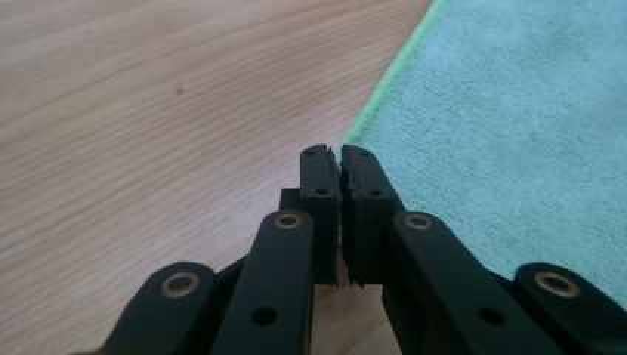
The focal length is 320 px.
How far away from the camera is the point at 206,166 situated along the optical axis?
0.12 m

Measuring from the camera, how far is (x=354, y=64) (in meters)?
0.13

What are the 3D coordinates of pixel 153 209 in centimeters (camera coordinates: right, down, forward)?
(-5.5, 1.1, 10.9)

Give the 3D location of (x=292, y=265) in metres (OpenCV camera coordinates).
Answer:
(-0.004, 0.017, 0.061)

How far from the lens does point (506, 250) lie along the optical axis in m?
0.10

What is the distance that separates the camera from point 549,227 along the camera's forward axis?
0.10 meters

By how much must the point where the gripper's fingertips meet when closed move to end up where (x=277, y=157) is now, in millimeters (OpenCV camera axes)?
(-18, -3, 10)

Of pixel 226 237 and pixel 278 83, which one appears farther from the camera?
pixel 278 83

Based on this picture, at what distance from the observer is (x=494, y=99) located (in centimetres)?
12.1

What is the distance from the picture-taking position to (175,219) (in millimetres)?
108

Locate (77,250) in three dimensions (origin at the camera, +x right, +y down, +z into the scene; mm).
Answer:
(-76, 24, 103)

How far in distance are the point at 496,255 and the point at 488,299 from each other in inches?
2.04

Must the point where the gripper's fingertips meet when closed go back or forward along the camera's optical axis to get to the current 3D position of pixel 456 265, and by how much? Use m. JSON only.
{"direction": "back", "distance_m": 0.048}

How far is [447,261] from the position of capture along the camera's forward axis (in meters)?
0.06

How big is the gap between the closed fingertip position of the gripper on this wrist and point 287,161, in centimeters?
1.7

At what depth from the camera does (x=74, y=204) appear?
4.25 inches

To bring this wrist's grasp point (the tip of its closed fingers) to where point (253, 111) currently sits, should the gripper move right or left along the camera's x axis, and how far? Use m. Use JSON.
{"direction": "left", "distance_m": 0.028}

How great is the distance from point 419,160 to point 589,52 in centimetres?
10.7

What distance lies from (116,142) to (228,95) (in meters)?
0.04

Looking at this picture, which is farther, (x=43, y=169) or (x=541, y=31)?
(x=541, y=31)

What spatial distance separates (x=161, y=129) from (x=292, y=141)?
4.9 cm

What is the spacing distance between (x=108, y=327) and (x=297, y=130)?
0.09 metres

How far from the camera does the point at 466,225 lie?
0.328 feet

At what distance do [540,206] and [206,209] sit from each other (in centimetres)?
11.1
